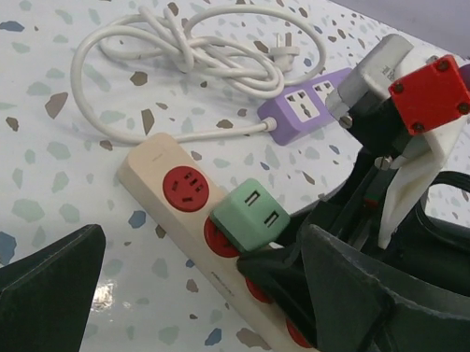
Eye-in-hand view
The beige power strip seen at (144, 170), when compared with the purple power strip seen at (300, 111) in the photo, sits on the left.
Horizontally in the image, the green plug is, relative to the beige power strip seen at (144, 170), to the right.
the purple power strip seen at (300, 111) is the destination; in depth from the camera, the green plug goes farther
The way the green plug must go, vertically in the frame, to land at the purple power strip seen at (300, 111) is up.
